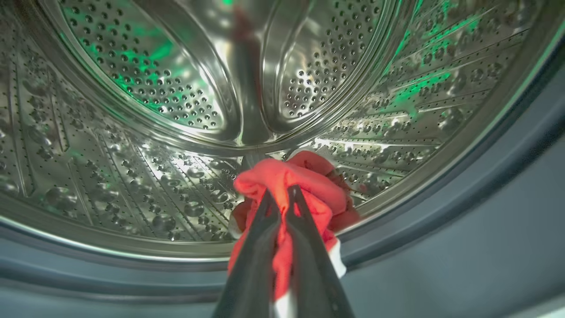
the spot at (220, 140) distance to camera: 37.9 centimeters
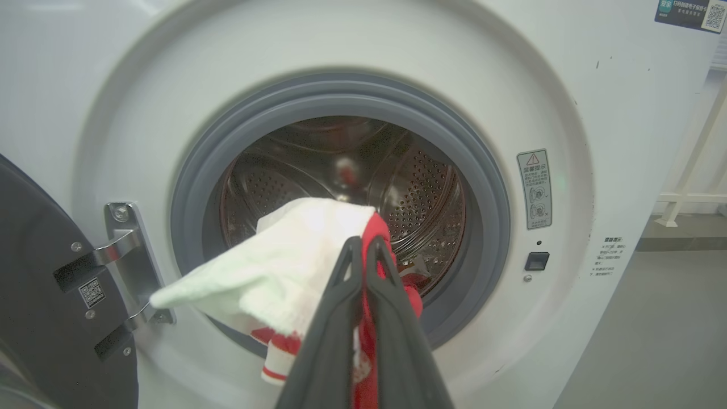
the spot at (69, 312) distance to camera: 18.8 centimeters
